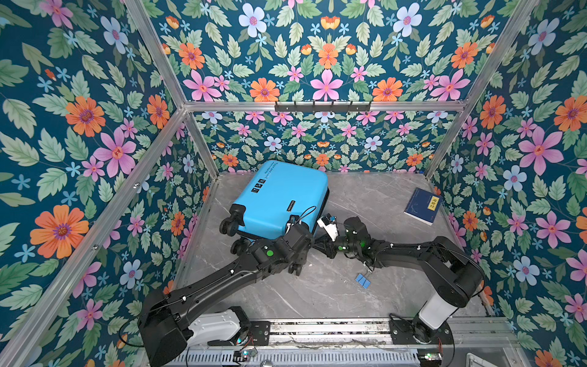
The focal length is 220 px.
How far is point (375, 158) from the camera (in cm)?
118.5
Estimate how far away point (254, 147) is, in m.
1.12
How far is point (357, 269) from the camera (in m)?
0.89
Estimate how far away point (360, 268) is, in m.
0.90
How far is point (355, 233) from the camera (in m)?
0.70
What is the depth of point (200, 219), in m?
1.10
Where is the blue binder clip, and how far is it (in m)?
(359, 278), 0.854 m
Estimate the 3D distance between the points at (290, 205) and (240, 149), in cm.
50.9
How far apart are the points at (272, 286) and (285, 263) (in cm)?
36.5
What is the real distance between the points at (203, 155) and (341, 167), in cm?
72.1
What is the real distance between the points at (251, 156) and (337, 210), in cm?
53.0
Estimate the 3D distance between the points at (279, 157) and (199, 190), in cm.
44.2
